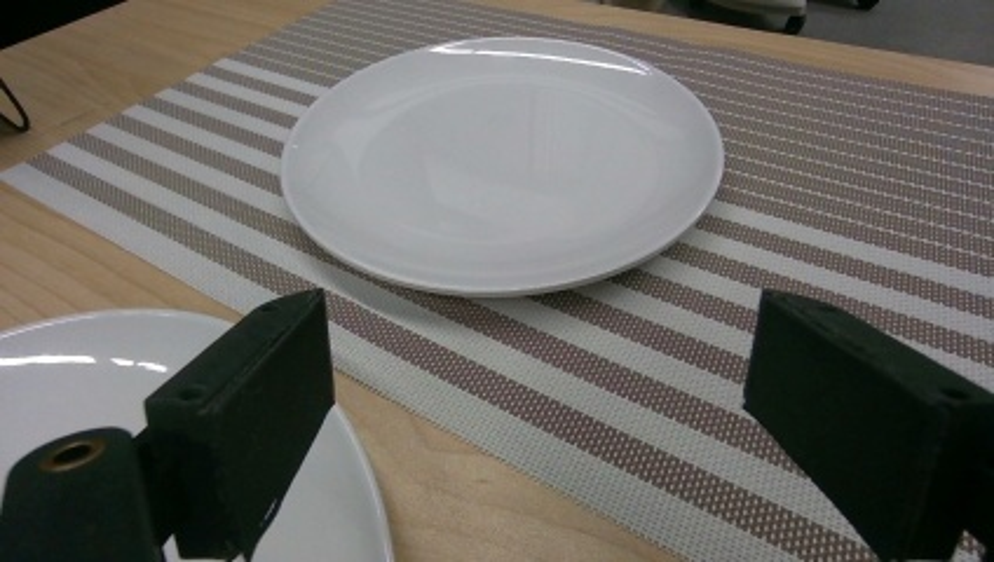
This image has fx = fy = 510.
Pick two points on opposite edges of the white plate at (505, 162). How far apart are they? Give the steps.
Actual span ≈ 19.3 cm
Edges: (282, 166), (723, 166)
Span in the image = 723 - 282 = 441 px
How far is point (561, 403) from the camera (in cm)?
16.6
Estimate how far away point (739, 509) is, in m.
0.142
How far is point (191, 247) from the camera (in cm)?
22.4
